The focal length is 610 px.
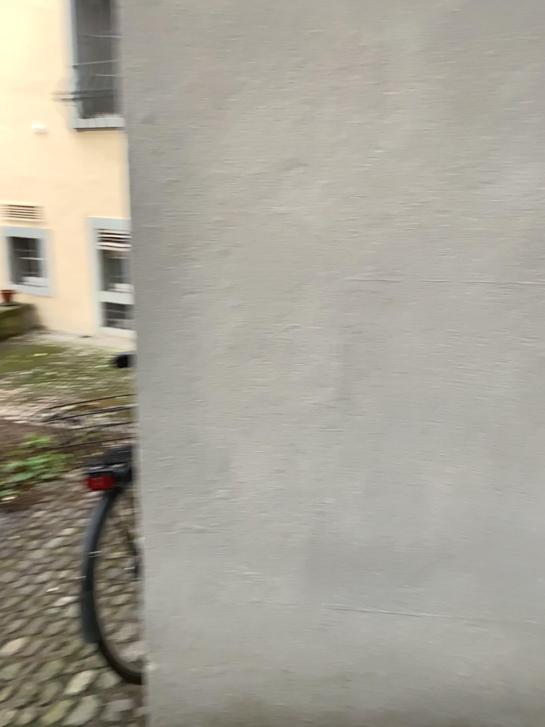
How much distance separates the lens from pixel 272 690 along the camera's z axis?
165cm

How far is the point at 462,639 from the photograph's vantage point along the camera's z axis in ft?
5.03

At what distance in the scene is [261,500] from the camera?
150cm

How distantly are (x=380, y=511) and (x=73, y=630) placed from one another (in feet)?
4.65

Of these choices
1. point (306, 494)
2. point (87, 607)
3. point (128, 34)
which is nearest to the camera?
point (128, 34)

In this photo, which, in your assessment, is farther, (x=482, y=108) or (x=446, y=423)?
(x=446, y=423)

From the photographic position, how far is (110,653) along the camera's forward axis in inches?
78.5

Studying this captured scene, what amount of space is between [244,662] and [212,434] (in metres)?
0.66

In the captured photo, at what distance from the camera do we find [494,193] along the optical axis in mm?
1247

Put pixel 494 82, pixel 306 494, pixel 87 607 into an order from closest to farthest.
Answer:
pixel 494 82
pixel 306 494
pixel 87 607

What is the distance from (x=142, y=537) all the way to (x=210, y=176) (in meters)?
1.00

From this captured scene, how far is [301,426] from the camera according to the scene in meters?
1.44

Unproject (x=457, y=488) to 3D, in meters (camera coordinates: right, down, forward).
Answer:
(0.44, 0.31, 1.43)

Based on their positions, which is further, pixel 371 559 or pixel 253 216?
pixel 371 559

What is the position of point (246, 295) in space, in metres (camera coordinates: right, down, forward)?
(-0.06, -0.14, 1.37)

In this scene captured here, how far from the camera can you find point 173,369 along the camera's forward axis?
144cm

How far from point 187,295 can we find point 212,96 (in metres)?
0.43

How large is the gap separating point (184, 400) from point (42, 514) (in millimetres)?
2287

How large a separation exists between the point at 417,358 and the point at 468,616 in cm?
69

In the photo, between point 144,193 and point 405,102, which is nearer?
point 405,102

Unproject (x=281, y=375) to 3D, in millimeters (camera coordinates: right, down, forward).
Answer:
(22, 45, 1413)

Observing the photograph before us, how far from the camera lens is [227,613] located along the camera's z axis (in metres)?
1.61

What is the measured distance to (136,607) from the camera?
2354 mm
